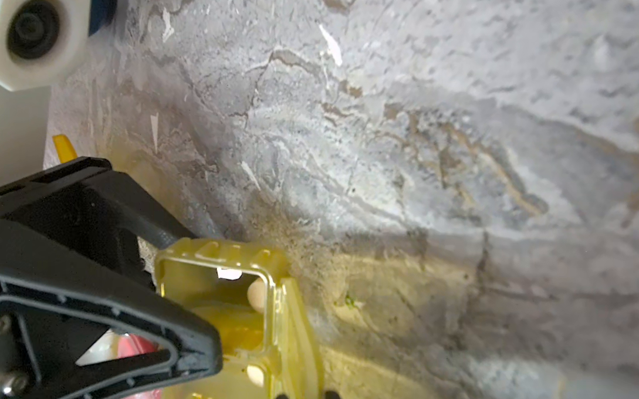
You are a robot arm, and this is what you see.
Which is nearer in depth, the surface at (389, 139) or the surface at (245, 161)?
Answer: surface at (389, 139)
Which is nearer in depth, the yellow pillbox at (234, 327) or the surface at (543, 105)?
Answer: surface at (543, 105)
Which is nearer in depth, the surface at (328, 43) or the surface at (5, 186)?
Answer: surface at (328, 43)
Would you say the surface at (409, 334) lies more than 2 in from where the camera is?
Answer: Yes
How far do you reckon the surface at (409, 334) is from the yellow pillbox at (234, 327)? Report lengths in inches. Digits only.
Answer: 2.3
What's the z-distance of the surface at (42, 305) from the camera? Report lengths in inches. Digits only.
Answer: 4.5
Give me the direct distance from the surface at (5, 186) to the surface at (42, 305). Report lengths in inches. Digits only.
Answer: 2.2
